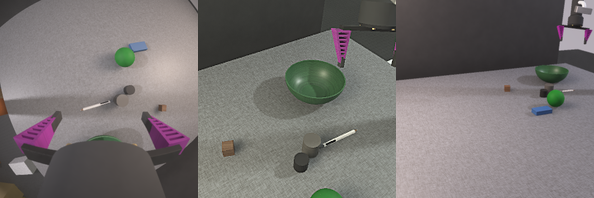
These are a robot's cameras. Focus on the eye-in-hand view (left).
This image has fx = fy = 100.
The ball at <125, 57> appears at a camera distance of 27.5 cm.
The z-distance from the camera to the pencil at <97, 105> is 33.2 cm.
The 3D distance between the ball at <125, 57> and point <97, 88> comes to 13.4 cm.
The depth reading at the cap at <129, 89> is 31.5 cm.
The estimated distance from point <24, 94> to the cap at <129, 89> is 37.9 cm.
